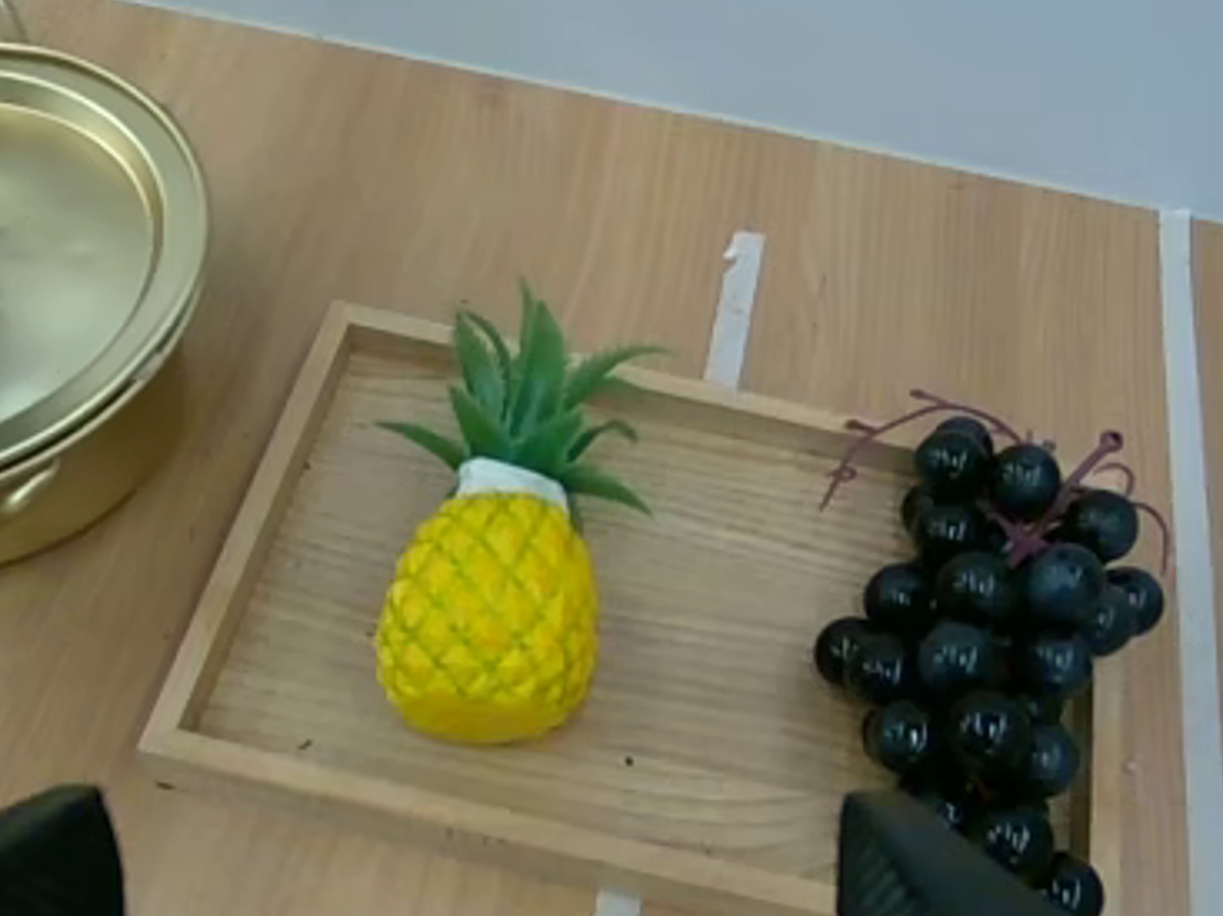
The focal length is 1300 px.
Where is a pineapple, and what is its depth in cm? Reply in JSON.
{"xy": [488, 621], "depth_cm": 32.3}
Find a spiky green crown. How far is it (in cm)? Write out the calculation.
Location: (524, 394)
Opposite edges: (516, 463), (552, 314)
Apparent size = sqrt((552 - 516)^2 + (463 - 314)^2) = 153 px
True size ≈ 4.5 cm
Distance from the camera = focal length * true size / apparent size = 1300 * 4.5 / 153 = 38.2 cm
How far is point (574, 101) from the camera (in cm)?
52.0
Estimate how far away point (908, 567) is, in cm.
37.4
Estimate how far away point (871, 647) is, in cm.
35.2
